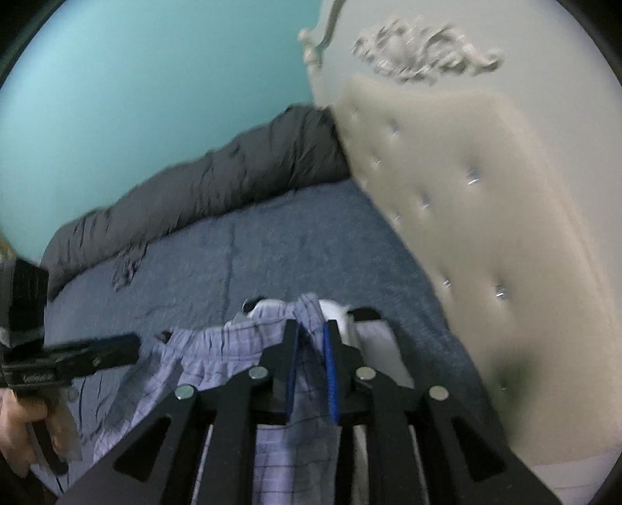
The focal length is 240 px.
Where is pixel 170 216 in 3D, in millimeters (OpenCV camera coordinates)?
(-509, -188, 740)

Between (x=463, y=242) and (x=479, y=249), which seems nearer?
(x=479, y=249)

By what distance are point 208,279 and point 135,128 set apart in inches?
33.22

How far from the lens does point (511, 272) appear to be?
0.185m

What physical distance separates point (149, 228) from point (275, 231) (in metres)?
0.532

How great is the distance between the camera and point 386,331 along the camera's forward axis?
0.819 ft

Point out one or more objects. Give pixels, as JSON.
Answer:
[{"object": "teal wall", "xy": [136, 97]}]

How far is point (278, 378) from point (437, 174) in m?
0.312

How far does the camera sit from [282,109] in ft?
2.770

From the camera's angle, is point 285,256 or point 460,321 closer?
point 460,321

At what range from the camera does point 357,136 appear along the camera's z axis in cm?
52.2

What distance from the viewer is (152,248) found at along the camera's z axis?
75.3 cm

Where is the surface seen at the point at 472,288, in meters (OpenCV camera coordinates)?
(0.212, 0.026, 0.266)

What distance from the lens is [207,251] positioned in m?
0.660

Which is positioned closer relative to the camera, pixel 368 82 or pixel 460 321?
pixel 460 321

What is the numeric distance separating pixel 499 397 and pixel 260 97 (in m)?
1.147

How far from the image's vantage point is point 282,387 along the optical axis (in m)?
0.077

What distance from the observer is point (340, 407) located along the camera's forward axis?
0.223ft
